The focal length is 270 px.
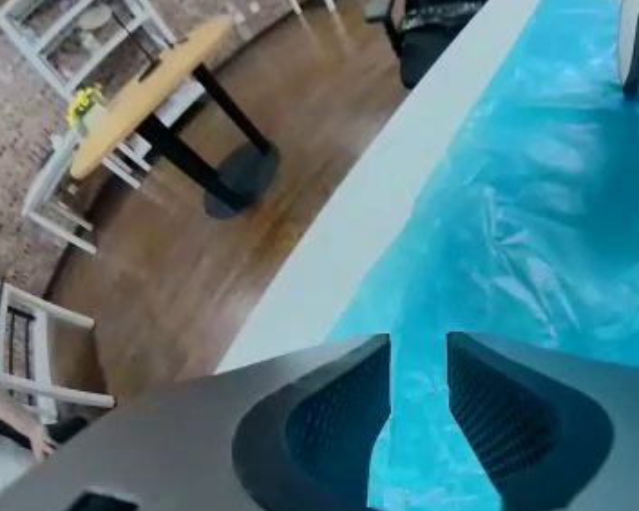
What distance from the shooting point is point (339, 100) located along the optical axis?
1559mm

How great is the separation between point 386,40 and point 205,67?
1364 mm

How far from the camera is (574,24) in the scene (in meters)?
0.149

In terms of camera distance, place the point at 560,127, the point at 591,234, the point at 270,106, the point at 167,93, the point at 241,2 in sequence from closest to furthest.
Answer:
the point at 591,234 < the point at 560,127 < the point at 167,93 < the point at 270,106 < the point at 241,2

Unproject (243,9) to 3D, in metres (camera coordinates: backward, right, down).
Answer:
(-2.558, -1.136, -2.764)

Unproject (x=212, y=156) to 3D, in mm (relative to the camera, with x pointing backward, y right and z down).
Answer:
(-1984, -812, -683)

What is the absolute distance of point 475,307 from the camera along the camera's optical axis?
0.140 m

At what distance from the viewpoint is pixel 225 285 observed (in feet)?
4.653

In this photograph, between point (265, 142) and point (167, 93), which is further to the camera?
point (265, 142)

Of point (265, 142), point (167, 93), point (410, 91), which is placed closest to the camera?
point (167, 93)

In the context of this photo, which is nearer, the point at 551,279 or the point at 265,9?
the point at 551,279

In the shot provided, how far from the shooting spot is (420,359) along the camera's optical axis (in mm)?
147

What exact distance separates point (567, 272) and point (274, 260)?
1251mm

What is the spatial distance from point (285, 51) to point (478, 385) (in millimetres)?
3026

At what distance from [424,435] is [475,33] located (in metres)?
0.391

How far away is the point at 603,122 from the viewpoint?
0.116 meters

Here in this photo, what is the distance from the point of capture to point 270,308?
0.699ft

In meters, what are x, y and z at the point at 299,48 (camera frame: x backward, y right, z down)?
(-2.206, -0.314, -1.914)

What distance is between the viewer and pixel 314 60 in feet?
6.422

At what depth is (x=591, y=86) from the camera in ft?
0.419

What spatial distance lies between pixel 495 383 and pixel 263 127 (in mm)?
2016

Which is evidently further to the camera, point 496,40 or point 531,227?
point 496,40

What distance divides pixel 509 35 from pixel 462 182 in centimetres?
22.3
